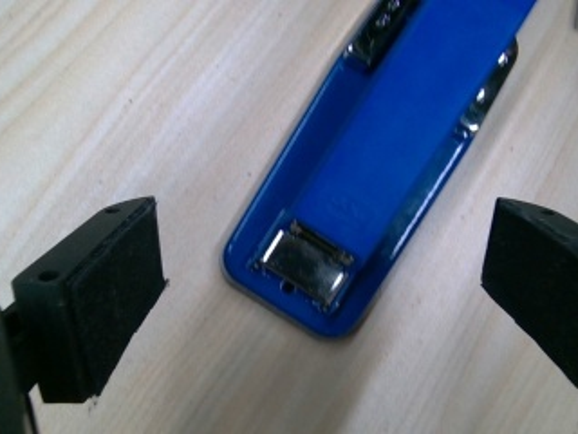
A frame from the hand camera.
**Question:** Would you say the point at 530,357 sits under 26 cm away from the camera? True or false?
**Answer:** true

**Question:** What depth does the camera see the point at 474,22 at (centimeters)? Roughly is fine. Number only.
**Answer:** 12

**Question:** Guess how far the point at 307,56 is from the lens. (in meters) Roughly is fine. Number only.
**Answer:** 0.15

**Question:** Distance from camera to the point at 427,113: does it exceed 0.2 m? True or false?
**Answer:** false

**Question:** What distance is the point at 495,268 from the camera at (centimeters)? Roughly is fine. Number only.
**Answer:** 9

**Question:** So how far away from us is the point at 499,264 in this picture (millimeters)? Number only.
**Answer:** 92

